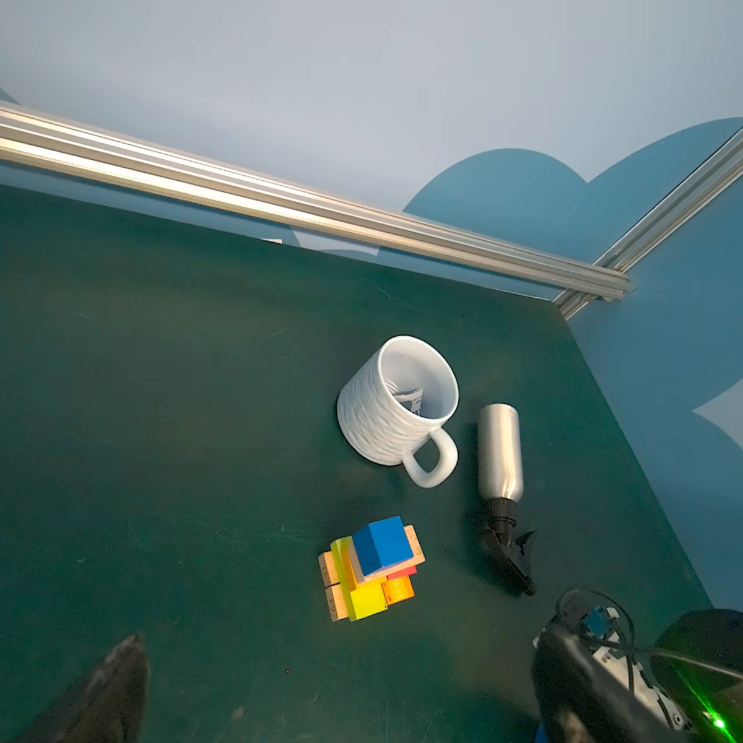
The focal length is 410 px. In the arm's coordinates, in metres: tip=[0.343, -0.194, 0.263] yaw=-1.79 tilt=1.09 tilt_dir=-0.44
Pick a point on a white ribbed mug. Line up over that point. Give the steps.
White ribbed mug: at (388, 431)
Spot straight below the gripper: (190, 690)
Error right in the picture ≈ 0.138 m
Error up in the picture ≈ 0.192 m
Picture right, in the arm's axes = (cos(yaw), sin(yaw)) = (cos(-1.79), sin(-1.79)) = (-0.217, -0.976)
Picture up, in the arm's axes = (-sin(yaw), cos(yaw)) = (0.976, -0.217)
Move = error right × picture right + error up × picture up = 0.138 × (-0.217, -0.976) + 0.192 × (0.976, -0.217) = (0.157, -0.176) m
Target = tip + move = (0.343, -0.194) + (0.157, -0.176) = (0.500, -0.370) m
Distance to move = √(0.157² + (-0.176)²) = 0.236 m
Lined up before the move (within 0.02 m)? 0.236 ≥ 0.02, so no
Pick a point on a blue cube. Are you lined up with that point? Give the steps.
Blue cube: at (379, 543)
Spot straight below the gripper: (190, 690)
Error right in the picture ≈ 0.104 m
Error up in the picture ≈ 0.082 m
Picture right, in the arm's axes = (cos(yaw), sin(yaw)) = (cos(-1.79), sin(-1.79)) = (-0.217, -0.976)
Picture up, in the arm's axes = (-sin(yaw), cos(yaw)) = (0.976, -0.217)
Move = error right × picture right + error up × picture up = 0.104 × (-0.217, -0.976) + 0.082 × (0.976, -0.217) = (0.057, -0.119) m
Target = tip + move = (0.343, -0.194) + (0.057, -0.119) = (0.400, -0.313) m
Distance to move = √(0.057² + (-0.119)²) = 0.132 m
Lined up (within 0.02 m)? 0.132 ≥ 0.02, so no
